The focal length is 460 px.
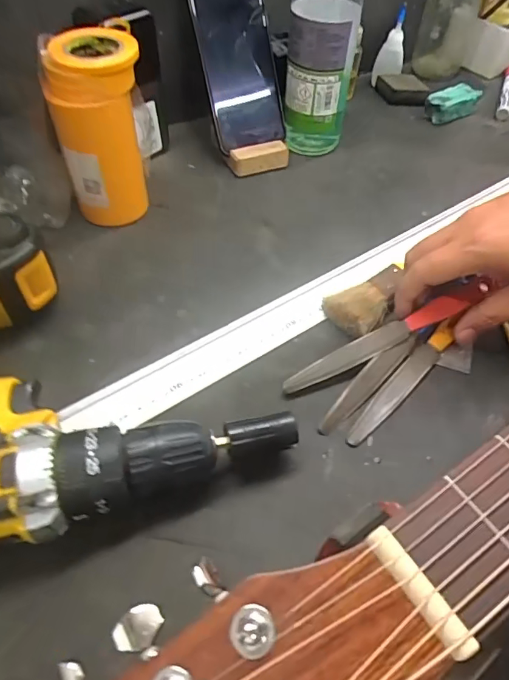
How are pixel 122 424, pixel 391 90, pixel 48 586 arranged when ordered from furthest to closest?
pixel 391 90 > pixel 122 424 > pixel 48 586

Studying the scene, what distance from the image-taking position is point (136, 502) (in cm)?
24.6

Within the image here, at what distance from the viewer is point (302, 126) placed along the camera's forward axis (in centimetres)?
48.4

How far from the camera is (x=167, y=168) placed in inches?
18.62

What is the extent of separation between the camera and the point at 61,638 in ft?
0.745

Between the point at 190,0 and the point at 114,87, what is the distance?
0.174 meters

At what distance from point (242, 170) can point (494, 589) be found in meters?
0.419

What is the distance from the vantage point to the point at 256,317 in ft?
1.155

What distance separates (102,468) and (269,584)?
0.112 m

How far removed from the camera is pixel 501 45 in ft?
1.992

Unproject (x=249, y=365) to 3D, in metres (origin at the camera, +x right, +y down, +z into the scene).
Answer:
(-0.003, 0.019, 0.328)

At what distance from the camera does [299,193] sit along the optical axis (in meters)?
0.460

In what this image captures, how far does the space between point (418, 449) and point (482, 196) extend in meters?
0.288

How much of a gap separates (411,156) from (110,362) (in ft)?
1.299

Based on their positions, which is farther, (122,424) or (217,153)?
(217,153)

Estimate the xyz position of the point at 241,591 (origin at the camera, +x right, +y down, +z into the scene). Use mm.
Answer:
(-5, 88, 160)

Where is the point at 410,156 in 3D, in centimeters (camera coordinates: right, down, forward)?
(17.2, -20.2, 50.3)

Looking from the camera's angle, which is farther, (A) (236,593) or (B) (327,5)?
(B) (327,5)

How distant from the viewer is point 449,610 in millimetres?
143

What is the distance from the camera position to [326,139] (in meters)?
0.508

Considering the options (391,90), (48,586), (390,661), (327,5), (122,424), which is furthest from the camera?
(391,90)

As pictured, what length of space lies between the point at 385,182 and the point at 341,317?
20.6 cm

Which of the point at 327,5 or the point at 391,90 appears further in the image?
the point at 391,90
